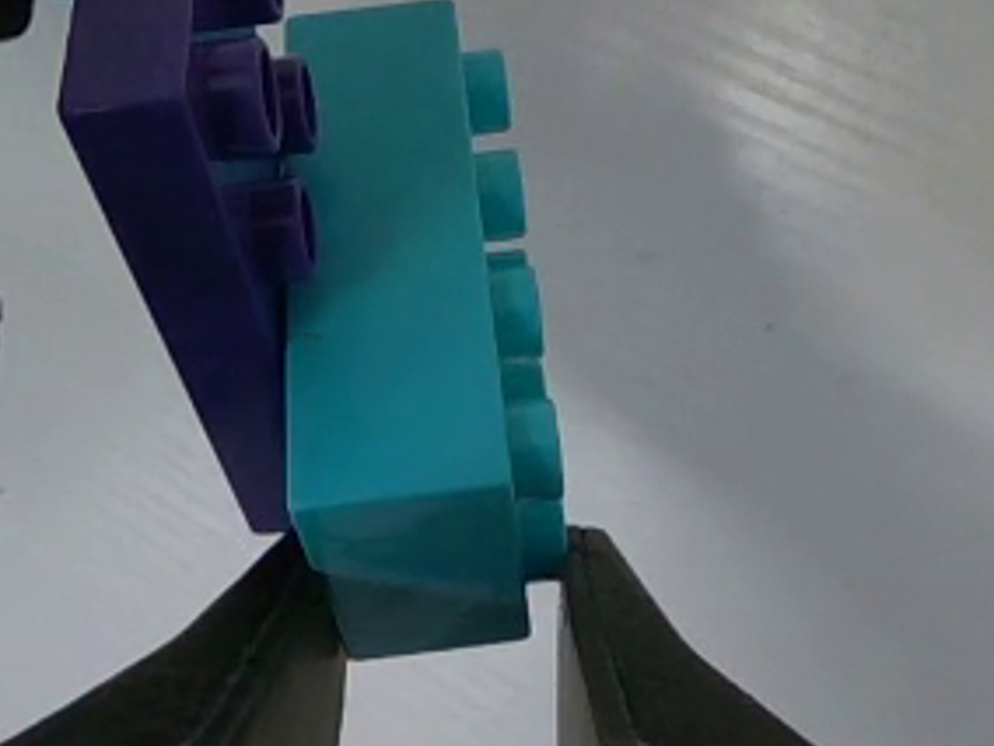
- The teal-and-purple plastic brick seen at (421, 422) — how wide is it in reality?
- A gripper closing on the teal-and-purple plastic brick seen at (421, 422) needs an opening of about 0.024 metres.
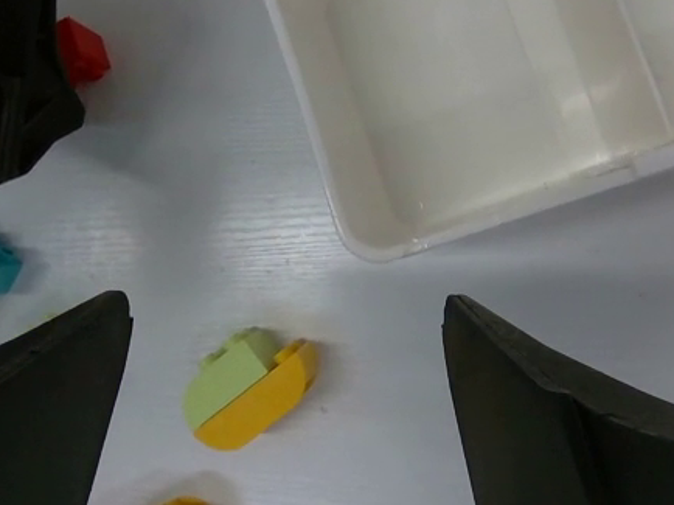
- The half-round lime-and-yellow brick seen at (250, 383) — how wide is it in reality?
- A gripper closing on the half-round lime-and-yellow brick seen at (250, 383) needs an opening of about 0.041 metres.
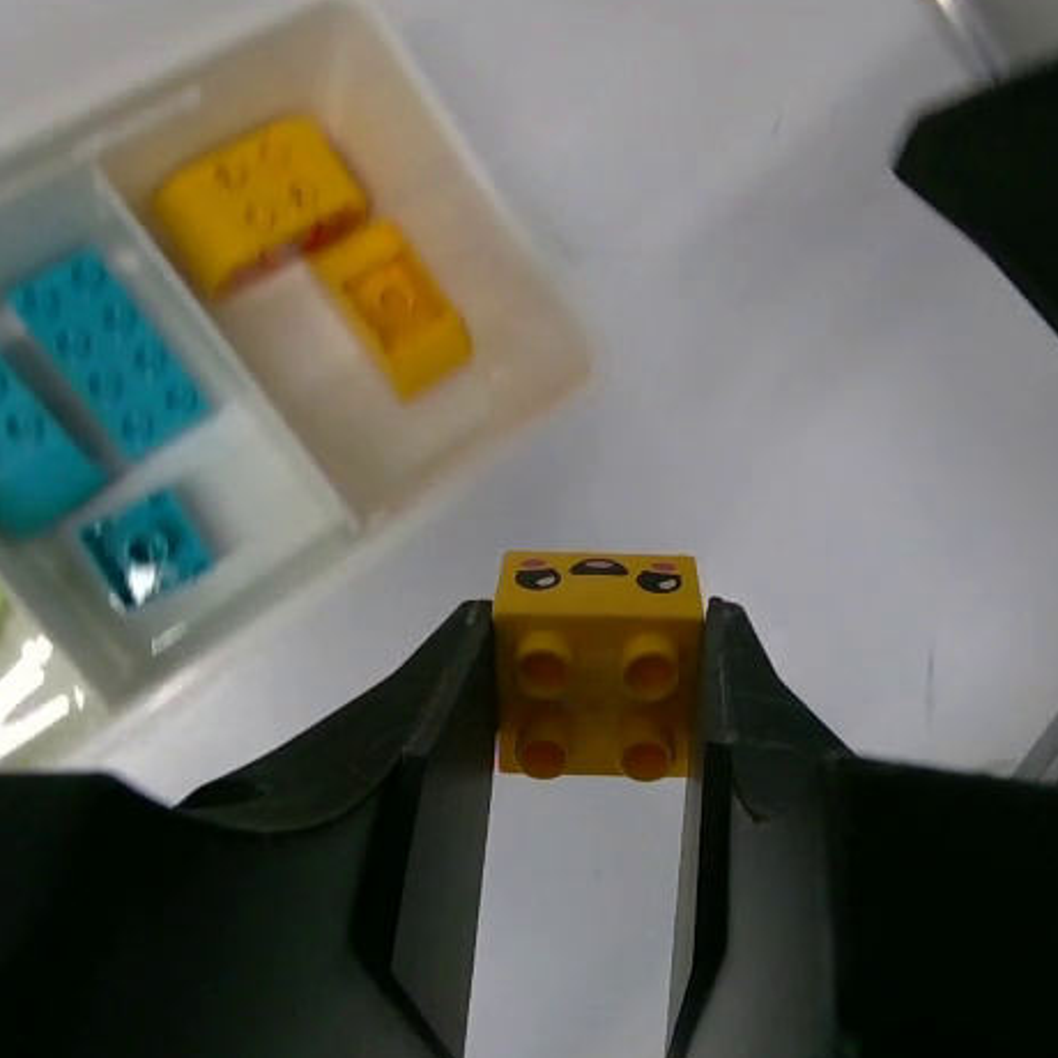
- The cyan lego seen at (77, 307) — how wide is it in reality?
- A gripper closing on the cyan lego seen at (77, 307) needs an opening of about 0.031 metres.
